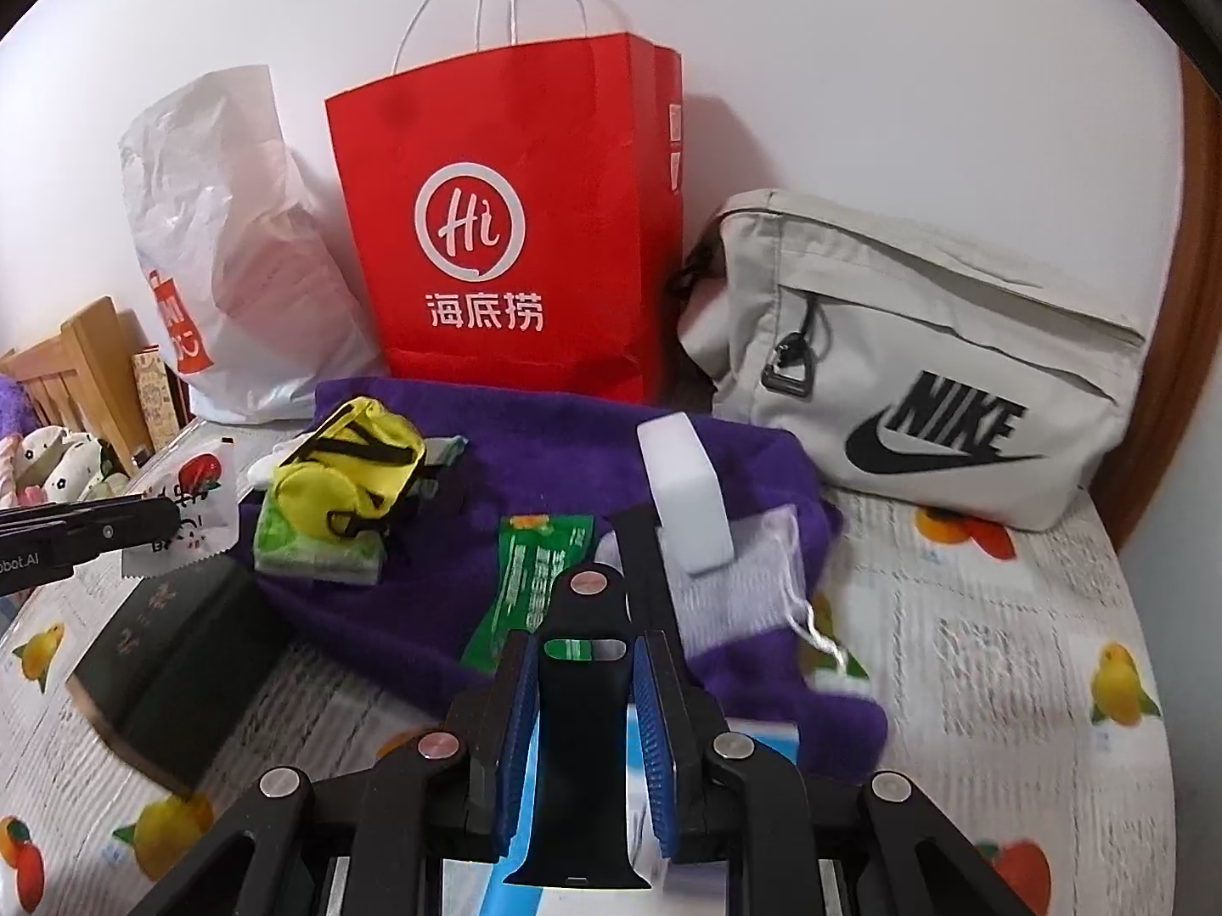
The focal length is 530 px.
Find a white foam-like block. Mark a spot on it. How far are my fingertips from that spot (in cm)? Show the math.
Where the fingertips would meet: at (591, 657), depth ≈ 12.9 cm
White foam-like block: at (685, 489), depth ≈ 22.9 cm
Ahead = object depth - fingertip depth = 22.9 - 12.9 = 10.0 cm
Right of the fingertips ≈ 4.2 cm
Down from the fingertips ≈ -4.7 cm
Total distance = sqrt(ahead^2 + right^2 + down^2) = sqrt(10.0^2 + 4.2^2 + (-4.7)^2) = 11.8 cm
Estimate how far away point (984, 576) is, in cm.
26.0
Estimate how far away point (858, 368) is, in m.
0.269
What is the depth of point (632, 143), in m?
0.238
